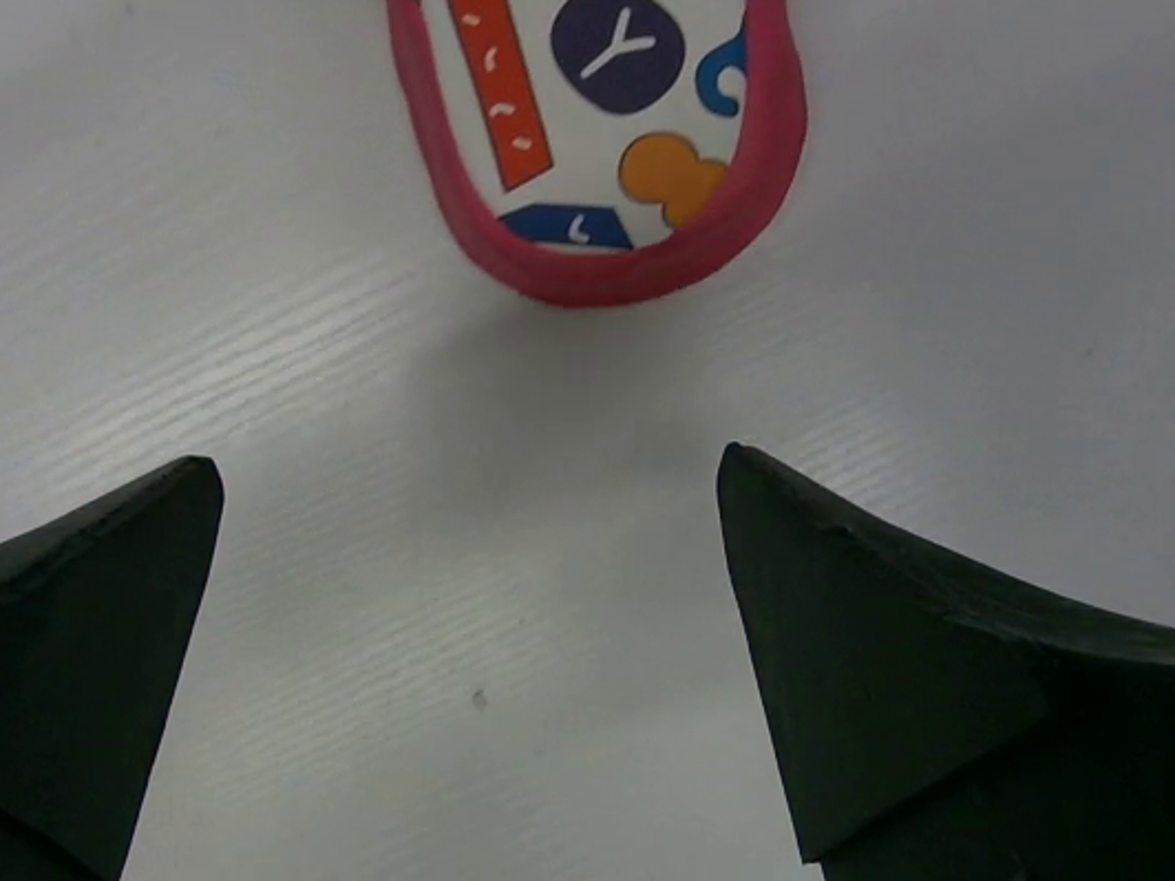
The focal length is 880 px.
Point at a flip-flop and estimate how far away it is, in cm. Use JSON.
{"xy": [597, 65], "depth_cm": 17.2}
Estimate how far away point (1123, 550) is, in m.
0.212
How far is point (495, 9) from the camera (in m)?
0.172
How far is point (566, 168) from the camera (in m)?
0.175
